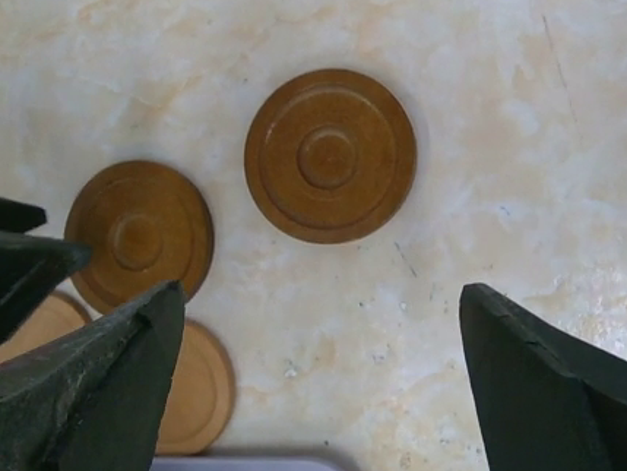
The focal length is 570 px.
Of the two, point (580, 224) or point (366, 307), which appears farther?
point (366, 307)

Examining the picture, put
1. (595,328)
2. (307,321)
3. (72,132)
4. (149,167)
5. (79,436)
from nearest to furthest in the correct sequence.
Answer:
(79,436), (595,328), (307,321), (149,167), (72,132)

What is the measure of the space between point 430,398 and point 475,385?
0.218 m

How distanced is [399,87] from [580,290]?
161 millimetres

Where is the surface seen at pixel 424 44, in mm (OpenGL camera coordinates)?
(69, 118, -349)

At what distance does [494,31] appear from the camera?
0.337m

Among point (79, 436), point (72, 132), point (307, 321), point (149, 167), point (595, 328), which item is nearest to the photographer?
point (79, 436)

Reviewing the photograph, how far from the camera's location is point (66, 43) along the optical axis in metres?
0.421

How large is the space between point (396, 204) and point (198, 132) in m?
0.146

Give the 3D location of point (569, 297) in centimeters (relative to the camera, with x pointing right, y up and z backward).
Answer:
(14.6, -3.5, -32.1)

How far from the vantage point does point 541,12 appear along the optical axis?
0.330 m

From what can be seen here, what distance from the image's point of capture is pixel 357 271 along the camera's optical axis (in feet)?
1.167

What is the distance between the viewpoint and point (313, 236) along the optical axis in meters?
0.354

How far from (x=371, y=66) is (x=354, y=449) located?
23.8 centimetres

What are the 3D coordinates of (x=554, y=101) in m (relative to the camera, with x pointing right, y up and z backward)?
(0.141, 0.078, -0.327)

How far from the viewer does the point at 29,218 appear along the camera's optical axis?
0.366 metres

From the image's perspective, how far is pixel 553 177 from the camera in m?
0.326

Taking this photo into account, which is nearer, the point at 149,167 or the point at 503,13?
the point at 503,13

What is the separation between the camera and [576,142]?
0.323 meters

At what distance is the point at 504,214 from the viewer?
1.091 feet

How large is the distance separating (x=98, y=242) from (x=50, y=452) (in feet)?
1.106

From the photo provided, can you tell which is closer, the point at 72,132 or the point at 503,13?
the point at 503,13

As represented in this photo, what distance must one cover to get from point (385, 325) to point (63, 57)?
0.990ft
